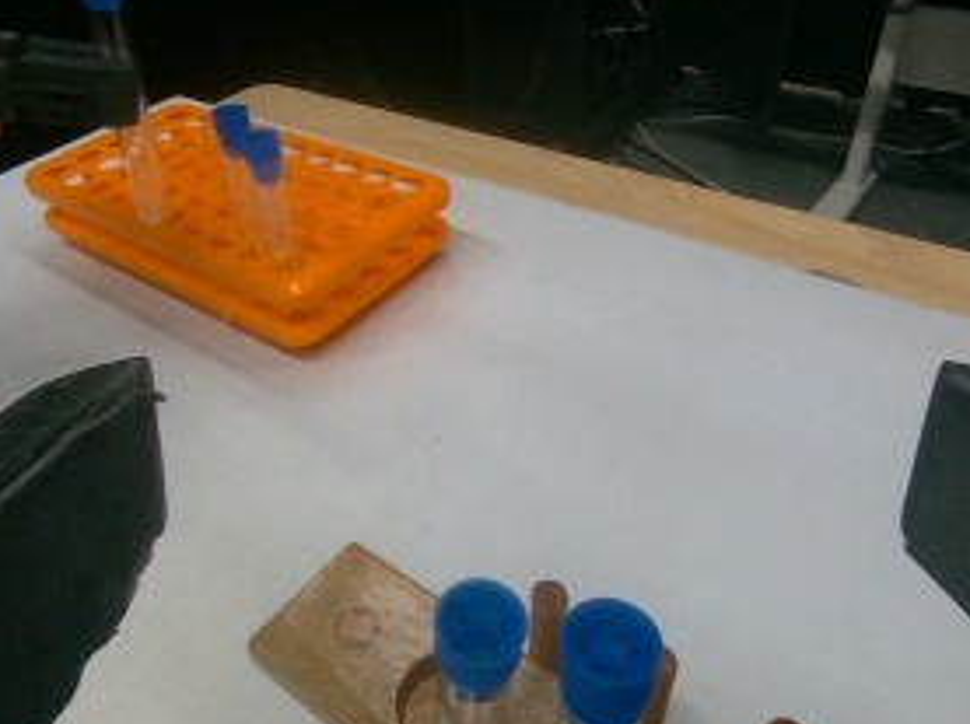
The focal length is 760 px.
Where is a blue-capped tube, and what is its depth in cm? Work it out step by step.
Location: (477, 610)
Edges: (439, 668), (513, 668)
Size in pixels = 513 − 439 = 74 px
Physical size ≈ 1.3 cm
Distance from the camera = focal length × physical size / size in pixels = 760 × 1.3 / 74 = 13.4 cm
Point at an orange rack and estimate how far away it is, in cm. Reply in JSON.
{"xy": [369, 201], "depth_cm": 40.3}
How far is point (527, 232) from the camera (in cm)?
45.6
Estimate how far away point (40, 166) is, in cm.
46.6
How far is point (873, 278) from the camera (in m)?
0.429
